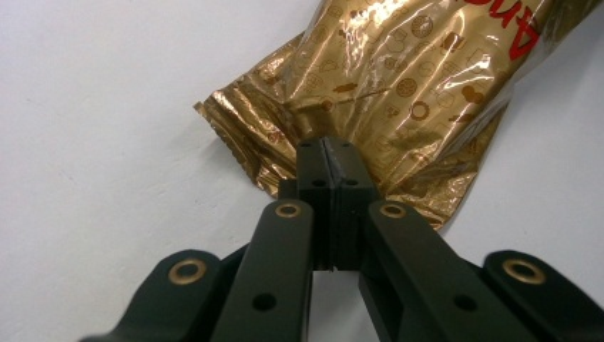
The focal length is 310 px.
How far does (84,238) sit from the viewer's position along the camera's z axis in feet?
0.35

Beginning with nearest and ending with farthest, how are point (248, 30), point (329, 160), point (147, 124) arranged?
point (329, 160), point (147, 124), point (248, 30)

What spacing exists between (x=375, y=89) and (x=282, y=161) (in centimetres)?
4.0

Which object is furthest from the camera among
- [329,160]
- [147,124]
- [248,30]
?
[248,30]

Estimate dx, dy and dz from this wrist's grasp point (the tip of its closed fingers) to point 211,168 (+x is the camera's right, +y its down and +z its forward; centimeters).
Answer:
(-4.5, -0.3, 0.8)

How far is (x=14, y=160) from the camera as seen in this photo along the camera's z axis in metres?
0.12

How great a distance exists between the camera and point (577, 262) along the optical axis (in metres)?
0.10

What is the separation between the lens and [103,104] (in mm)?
135

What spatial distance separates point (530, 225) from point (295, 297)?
3.87 inches

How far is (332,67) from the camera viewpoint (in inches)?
4.23

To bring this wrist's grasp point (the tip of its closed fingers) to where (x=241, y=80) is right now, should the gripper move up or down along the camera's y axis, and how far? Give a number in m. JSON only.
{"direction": "up", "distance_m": 0.034}

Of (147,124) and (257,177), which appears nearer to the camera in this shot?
(257,177)

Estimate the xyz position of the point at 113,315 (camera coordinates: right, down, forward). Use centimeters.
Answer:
(-5.9, 4.5, 9.6)

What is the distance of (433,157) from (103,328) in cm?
11.6

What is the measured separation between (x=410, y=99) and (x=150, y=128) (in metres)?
0.10

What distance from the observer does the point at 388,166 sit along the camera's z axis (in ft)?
0.33

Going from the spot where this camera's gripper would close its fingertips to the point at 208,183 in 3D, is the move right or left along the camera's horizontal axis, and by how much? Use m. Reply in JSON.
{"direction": "left", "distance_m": 0.045}

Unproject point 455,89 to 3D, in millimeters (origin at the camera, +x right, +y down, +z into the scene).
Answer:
(49, -26, 98)

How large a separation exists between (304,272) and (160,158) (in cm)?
9.1

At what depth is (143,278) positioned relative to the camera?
0.10 m

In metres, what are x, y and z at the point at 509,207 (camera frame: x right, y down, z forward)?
(0.074, 0.013, 0.109)

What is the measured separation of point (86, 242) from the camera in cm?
10.7

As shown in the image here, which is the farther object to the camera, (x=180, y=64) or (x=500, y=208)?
(x=180, y=64)

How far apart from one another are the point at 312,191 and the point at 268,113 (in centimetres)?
4.0

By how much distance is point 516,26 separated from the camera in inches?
3.77

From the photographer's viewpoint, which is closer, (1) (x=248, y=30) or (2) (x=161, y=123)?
(2) (x=161, y=123)

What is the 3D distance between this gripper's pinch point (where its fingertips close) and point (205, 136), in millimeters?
54
